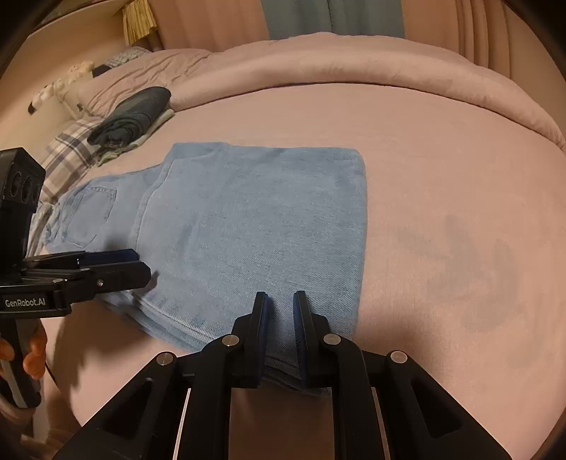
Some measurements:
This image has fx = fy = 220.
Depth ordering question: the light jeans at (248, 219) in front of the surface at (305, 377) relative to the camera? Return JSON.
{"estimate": false}

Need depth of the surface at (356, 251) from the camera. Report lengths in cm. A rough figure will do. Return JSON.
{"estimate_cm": 13}

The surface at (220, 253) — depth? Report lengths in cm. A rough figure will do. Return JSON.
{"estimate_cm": 14}

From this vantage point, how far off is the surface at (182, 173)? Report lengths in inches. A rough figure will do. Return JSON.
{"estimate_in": 8}

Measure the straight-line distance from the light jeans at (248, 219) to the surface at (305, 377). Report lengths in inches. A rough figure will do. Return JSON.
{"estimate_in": 5}

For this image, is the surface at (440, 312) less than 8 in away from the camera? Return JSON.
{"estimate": true}

